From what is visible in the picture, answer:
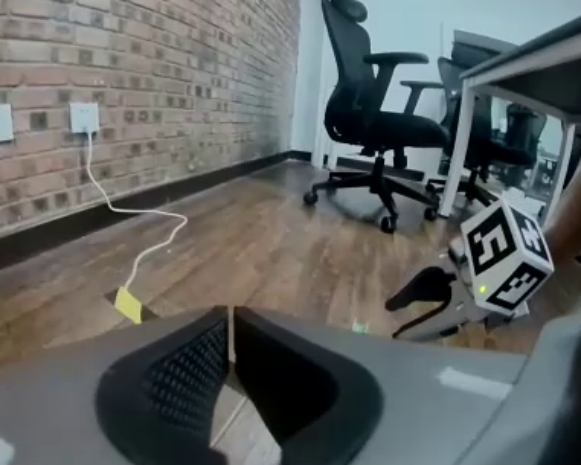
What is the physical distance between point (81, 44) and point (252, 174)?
1244 millimetres

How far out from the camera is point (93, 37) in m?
0.347

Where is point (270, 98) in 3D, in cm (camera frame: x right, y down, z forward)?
(-11.3, -100.9, 156.0)

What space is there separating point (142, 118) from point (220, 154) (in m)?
0.550

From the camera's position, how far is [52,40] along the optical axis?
249mm

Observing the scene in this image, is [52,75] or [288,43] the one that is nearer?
[52,75]

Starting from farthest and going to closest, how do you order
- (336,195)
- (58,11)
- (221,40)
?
(336,195) > (221,40) > (58,11)

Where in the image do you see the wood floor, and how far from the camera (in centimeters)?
(264, 241), 74.8 centimeters

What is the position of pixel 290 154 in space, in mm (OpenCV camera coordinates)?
(19, -782, 2268)

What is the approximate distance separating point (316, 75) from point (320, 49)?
0.261 metres

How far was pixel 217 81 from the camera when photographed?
941 millimetres

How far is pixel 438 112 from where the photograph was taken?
1.778 metres

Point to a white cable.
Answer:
(147, 252)

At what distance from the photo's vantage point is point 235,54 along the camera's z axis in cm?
100.0

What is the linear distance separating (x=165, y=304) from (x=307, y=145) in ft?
6.899

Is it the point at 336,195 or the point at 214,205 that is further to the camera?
the point at 336,195

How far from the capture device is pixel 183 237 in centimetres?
68.4

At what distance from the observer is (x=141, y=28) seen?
1.543ft

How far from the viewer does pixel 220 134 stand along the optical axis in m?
1.106

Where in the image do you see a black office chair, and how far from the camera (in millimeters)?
(369, 118), 876 millimeters
